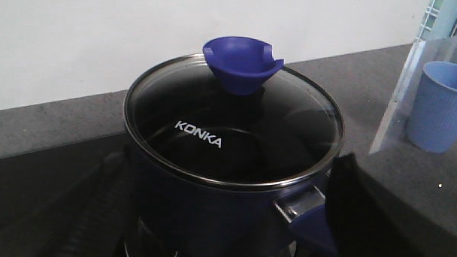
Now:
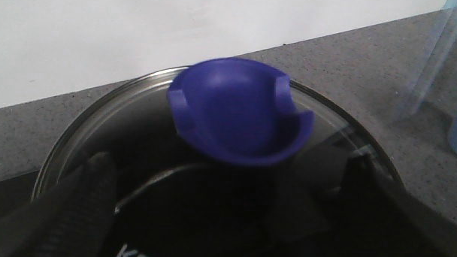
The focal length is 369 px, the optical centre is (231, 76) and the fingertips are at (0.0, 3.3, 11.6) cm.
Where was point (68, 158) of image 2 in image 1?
[136, 100]
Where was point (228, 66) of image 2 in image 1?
[237, 40]
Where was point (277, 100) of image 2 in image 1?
[264, 56]
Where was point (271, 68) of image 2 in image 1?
[261, 41]
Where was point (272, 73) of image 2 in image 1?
[262, 44]
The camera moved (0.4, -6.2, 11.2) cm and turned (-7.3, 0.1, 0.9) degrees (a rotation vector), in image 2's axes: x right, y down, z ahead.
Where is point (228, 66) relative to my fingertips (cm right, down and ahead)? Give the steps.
Match in image 1: (237, 40)
Lens distortion: small
With the camera's turn undone = (237, 40) rotated by (7.3, -0.1, -0.9) degrees = (236, -8)
Shift in y = -8 - 66 = -74 px
Pixels from centre = -8 - 76 = -84 px
Depth = (focal length * move down - pixels from centre * move ahead) / shift = (369 * (-6.2) - (-84) * 11.2) / (-74) = (-2287.8 - (-940.8)) / (-74) = -1347 / (-74) = 18.2 cm
Right of the camera = (x - centre x) * depth / focal length = (228 - 231) * 18.2 / 369 = -0.1 cm
Down from the camera = (y - centre y) * depth / focal length = (66 - 76) * 18.2 / 369 = -0.5 cm
From the fingertips = (right, down, depth) - fingertips = (-0.1, -0.5, 18.2) - (0.0, 3.3, 11.6) = (-0.1, -3.8, 6.6) cm
If I closed now, would that point be between the fingertips? no
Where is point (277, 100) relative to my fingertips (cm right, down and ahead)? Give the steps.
Match in image 1: (264, 56)
Lens distortion: small
With the camera's turn undone = (264, 56) rotated by (7.3, -0.1, -0.9) degrees = (263, 8)
Shift in y = 8 - 100 = -92 px
Pixels from centre = 8 - 76 = -68 px
Depth = (focal length * move down - pixels from centre * move ahead) / shift = (369 * (-6.2) - (-68) * 11.2) / (-92) = (-2287.8 - (-761.6)) / (-92) = -1526.2 / (-92) = 16.6 cm
Right of the camera = (x - centre x) * depth / focal length = (277 - 231) * 16.6 / 369 = 2.1 cm
Down from the camera = (y - centre y) * depth / focal length = (100 - 76) * 16.6 / 369 = 1.1 cm
From the fingertips = (right, down, depth) - fingertips = (2.1, 1.1, 16.6) - (0.0, 3.3, 11.6) = (2.1, -2.2, 5.0) cm
If I closed now, would that point be between the fingertips? no
